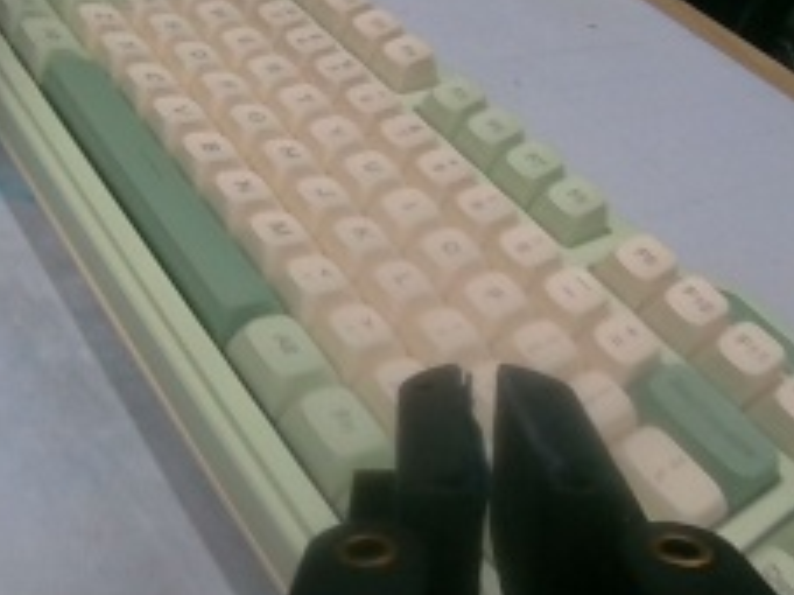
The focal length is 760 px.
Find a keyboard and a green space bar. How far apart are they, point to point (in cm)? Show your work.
Keyboard: pixel (334, 232), depth ≈ 19.6 cm
Green space bar: pixel (215, 278), depth ≈ 17.7 cm
Gap in the image plane ≈ 3.0 cm
Depth gap = 19.6 - 17.7 = 1.9 cm
Total distance = √(gap in the image plane² + depth gap²) = √(3.0² + 1.9²) = 3.6 cm
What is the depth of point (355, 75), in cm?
24.1
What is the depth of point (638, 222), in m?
0.294
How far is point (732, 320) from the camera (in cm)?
21.4
